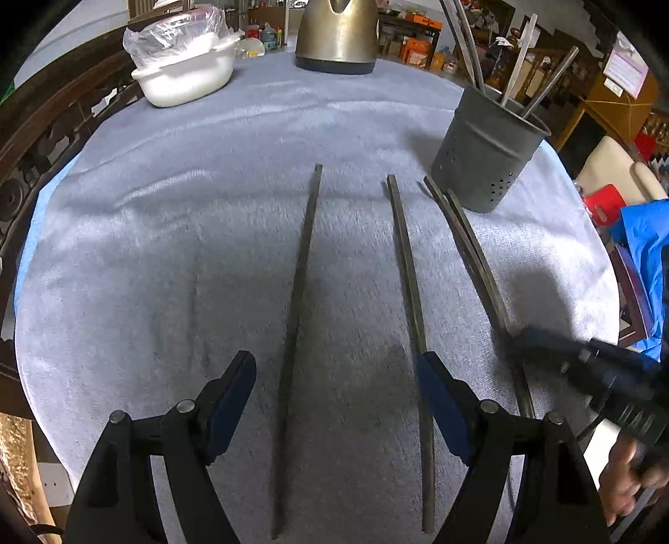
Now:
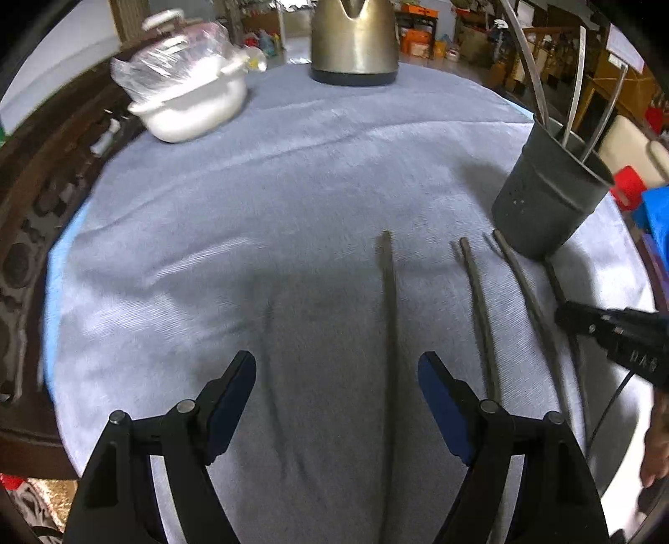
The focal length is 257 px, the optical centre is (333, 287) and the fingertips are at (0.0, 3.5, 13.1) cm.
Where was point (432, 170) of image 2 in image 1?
[380, 135]
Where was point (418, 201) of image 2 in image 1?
[359, 154]
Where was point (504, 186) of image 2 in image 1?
[442, 145]
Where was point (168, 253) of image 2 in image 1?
[139, 184]
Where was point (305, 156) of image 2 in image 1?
[270, 118]
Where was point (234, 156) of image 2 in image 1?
[211, 117]
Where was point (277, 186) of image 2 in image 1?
[240, 138]
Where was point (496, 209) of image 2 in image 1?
[434, 168]
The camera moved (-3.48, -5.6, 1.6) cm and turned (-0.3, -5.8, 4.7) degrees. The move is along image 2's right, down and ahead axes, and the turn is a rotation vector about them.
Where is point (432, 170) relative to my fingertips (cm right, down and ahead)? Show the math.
Same point in image 1: (380, 135)
Lens distortion: too large to triangulate
Depth ~ 21.2 cm
Right of the camera ~ 9.4 cm
Down from the camera ~ -11.0 cm
Offset = (right, down, depth) - fingertips = (9.4, -11.0, 21.2) - (0.0, 3.5, 13.1) = (9.4, -14.5, 8.1) cm
Between the fingers? no
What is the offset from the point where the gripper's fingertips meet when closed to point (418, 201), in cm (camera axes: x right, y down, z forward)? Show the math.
Same point in image 1: (359, 154)
Lens distortion: too large to triangulate
Depth ~ 19.3 cm
Right of the camera ~ 6.9 cm
Down from the camera ~ -6.9 cm
Offset = (right, down, depth) - fingertips = (6.9, -6.9, 19.3) - (0.0, 3.5, 13.1) = (6.9, -10.4, 6.2) cm
Between the fingers? no
